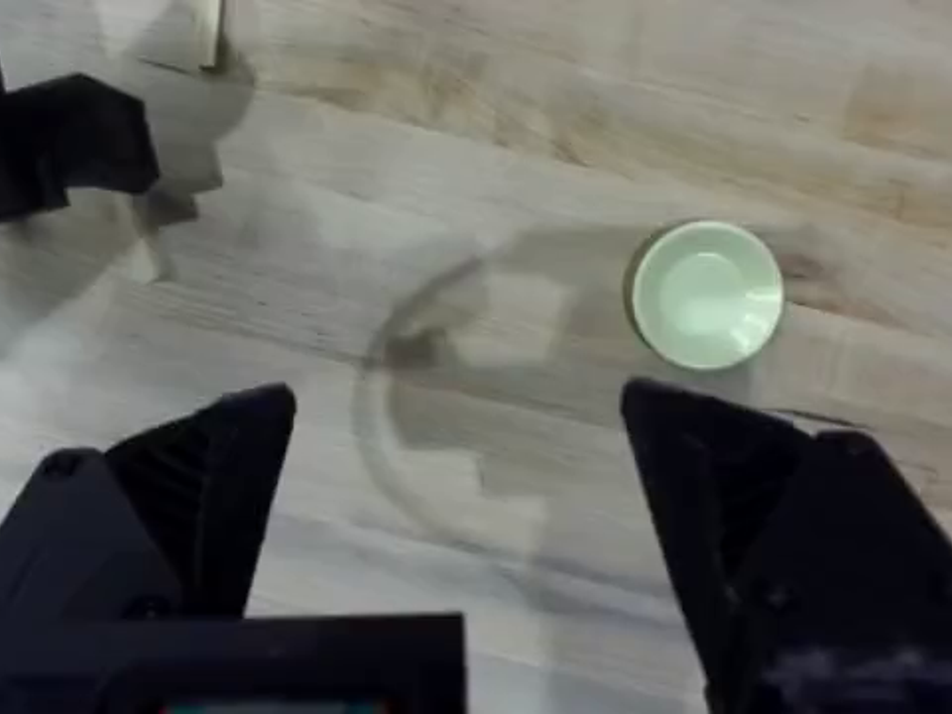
<question>gripper aperture needed for the pale yellow plate? A rough figure will do. Don't use digits.</question>
<answer>Eighty-two millimetres.</answer>
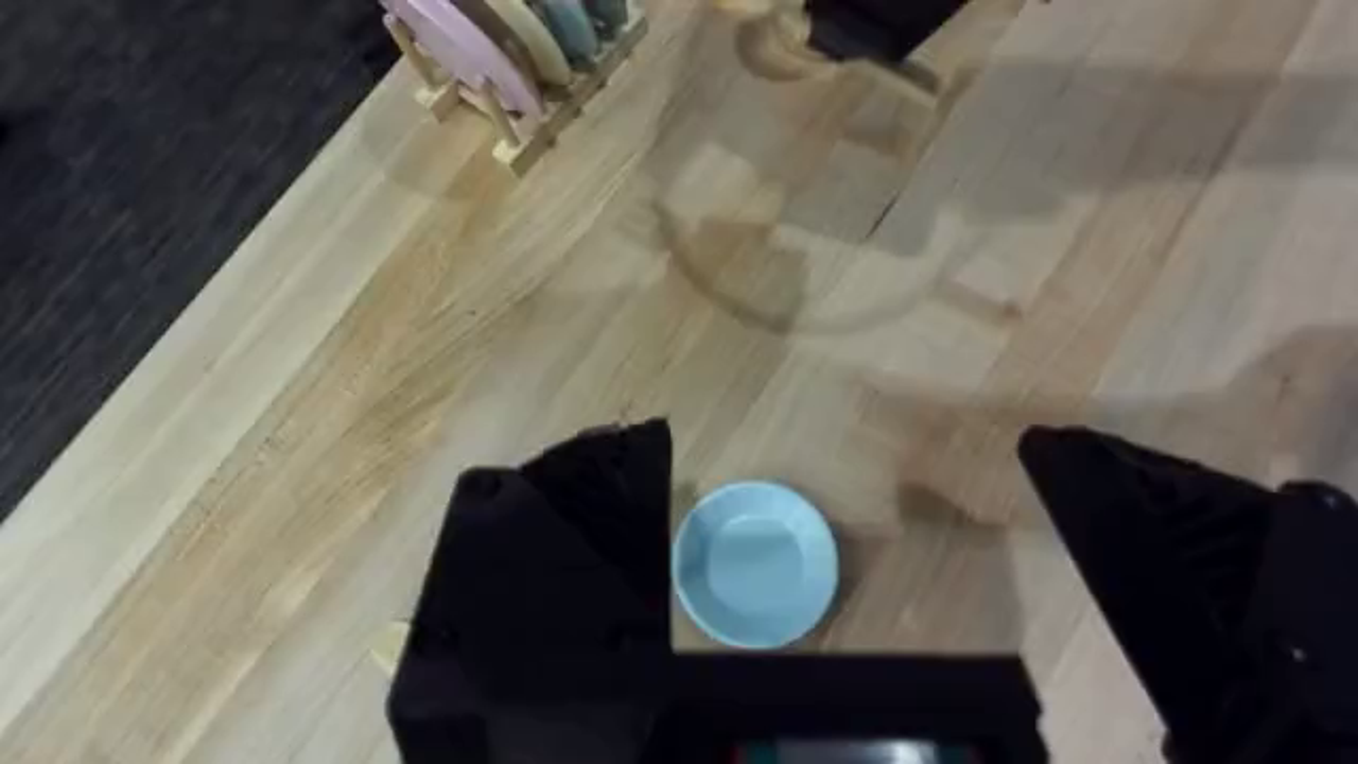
<question>gripper aperture needed for the blue plate? A rough figure will do. Don't use digits.</question>
<answer>Seventy-seven millimetres.</answer>
